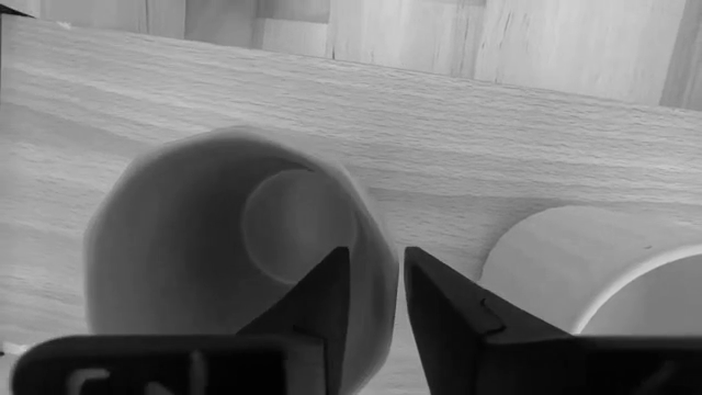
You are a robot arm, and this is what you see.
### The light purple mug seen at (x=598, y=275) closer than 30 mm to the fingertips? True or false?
false

